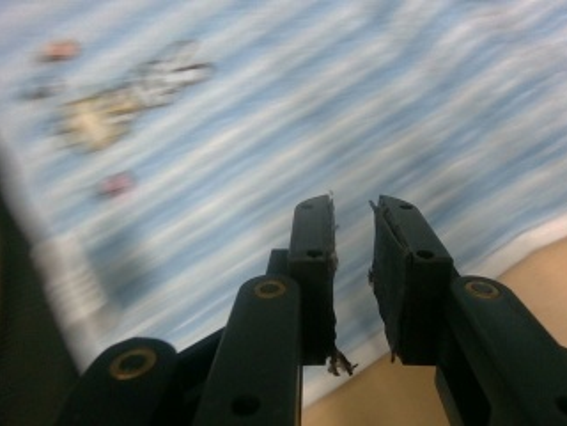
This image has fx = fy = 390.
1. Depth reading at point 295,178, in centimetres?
about 14.5 cm
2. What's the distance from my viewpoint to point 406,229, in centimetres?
about 8.3 cm
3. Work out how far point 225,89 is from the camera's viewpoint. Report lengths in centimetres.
about 15.3 cm
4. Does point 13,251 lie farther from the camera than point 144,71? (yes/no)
yes
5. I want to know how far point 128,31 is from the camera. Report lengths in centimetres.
about 16.0 cm
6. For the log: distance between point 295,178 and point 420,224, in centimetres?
about 6.8 cm
